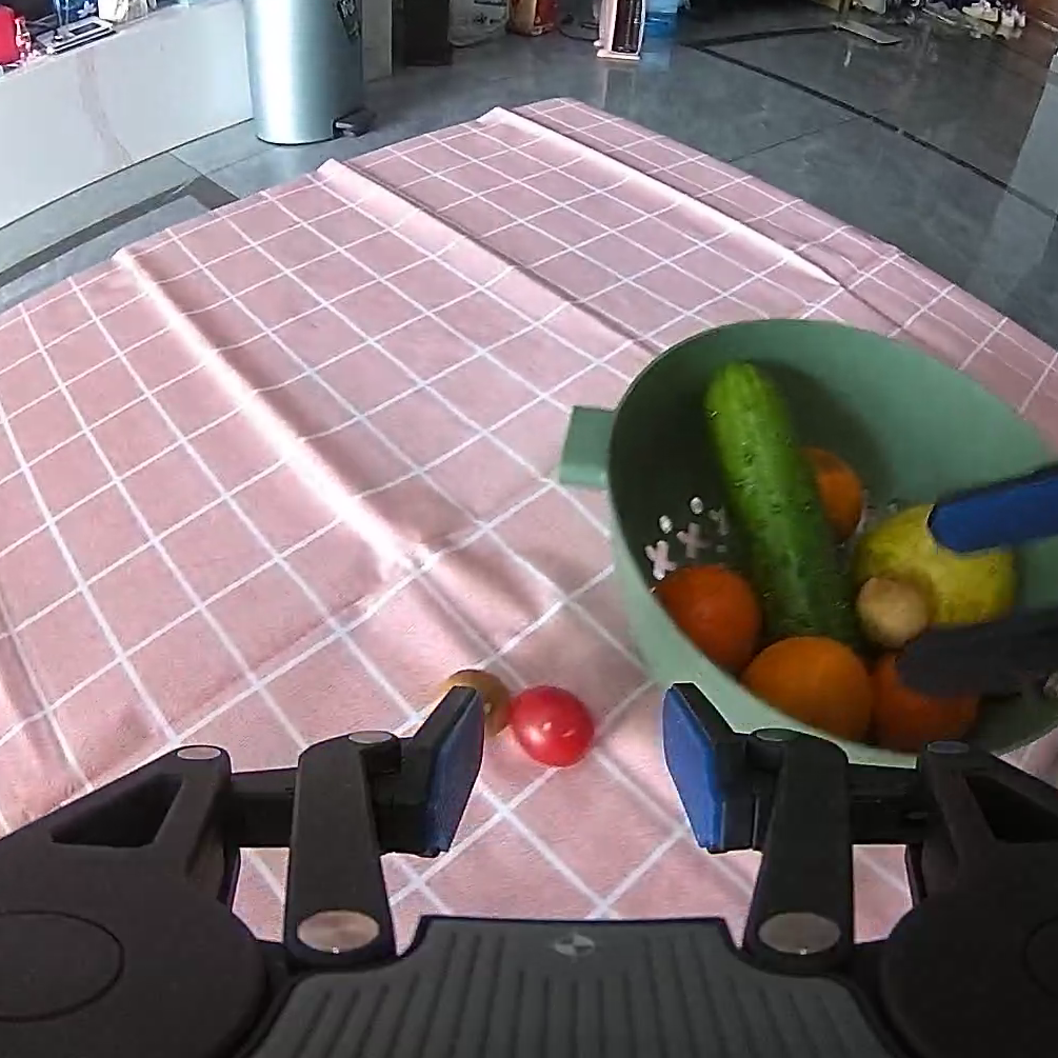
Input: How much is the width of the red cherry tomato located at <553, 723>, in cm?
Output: about 2.8 centimetres
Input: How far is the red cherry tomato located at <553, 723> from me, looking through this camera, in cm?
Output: about 25.4 centimetres
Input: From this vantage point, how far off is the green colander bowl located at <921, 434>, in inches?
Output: about 12.9 inches
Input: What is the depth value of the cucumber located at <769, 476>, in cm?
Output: about 27.9 centimetres
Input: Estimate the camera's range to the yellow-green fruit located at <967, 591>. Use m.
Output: about 0.265 metres
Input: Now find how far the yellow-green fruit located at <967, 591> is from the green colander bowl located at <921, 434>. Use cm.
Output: about 9.0 centimetres
